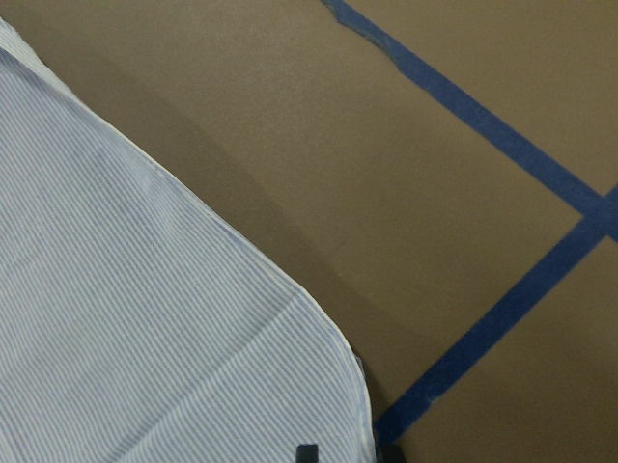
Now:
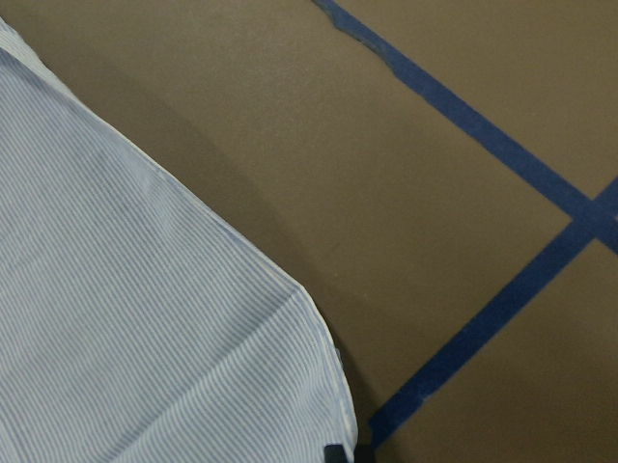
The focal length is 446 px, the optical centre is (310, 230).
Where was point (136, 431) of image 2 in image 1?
[137, 435]
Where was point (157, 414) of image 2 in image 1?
[158, 417]
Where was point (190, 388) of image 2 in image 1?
[192, 391]
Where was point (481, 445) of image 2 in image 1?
[491, 448]
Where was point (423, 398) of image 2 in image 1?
[430, 401]
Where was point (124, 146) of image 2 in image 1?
[123, 144]
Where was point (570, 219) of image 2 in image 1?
[581, 216]
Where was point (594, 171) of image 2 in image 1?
[605, 167]
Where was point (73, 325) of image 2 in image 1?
[72, 327]
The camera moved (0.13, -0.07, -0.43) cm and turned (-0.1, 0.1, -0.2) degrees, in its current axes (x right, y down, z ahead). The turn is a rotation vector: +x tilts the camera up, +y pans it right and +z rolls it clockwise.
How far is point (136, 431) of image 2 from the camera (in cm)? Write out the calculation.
Match in image 1: (137, 435)
Lens distortion: small
With the camera's turn undone = (137, 435) rotated by (0.1, -0.1, 0.2) degrees = (136, 434)
Shift in y = 434 − 431 = 3 px, too small to triangulate
Depth by eye ≈ 20.8 cm
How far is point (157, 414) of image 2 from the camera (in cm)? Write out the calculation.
Match in image 1: (158, 417)
Lens distortion: small
With the camera's turn undone = (158, 417) rotated by (0.1, -0.1, 0.2) degrees = (157, 416)
Shift in y = 416 − 414 = 2 px, too small to triangulate
Depth by eye ≈ 20.7 cm
